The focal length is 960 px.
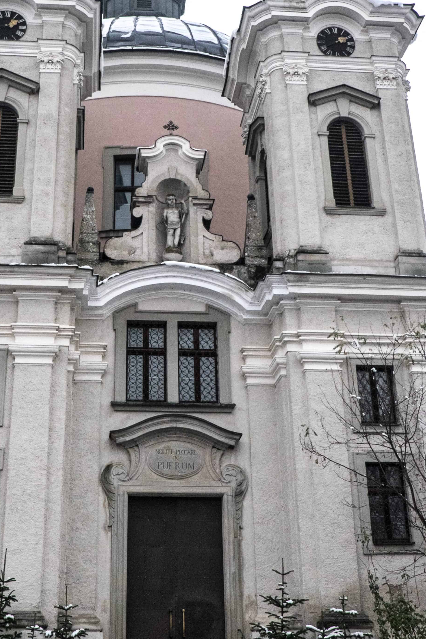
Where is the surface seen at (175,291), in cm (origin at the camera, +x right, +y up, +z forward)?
(-69, 51, 1742)

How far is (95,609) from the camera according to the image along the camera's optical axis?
597 inches

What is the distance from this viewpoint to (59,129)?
17.8 meters

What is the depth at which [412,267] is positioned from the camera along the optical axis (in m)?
17.5

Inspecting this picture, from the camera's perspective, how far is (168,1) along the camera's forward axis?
113 ft

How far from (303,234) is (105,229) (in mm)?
5869

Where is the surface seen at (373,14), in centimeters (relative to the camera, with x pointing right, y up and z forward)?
(331, 627, 1958)

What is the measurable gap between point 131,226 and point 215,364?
14.9ft

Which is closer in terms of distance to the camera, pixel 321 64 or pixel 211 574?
pixel 211 574

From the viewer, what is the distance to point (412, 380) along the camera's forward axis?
54.0ft

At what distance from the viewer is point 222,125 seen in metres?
23.9

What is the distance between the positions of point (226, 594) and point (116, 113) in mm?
12554

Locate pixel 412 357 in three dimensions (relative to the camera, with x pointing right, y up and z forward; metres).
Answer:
(3.38, -0.64, 16.42)

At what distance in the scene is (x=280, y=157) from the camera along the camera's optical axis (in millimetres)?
18190

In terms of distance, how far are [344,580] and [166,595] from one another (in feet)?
9.50

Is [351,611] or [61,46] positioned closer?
[351,611]

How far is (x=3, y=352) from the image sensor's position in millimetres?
15859

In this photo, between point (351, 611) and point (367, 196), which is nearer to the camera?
point (351, 611)

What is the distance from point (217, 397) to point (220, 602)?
3465 mm

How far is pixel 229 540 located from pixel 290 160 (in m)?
7.07

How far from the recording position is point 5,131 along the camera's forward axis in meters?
18.0
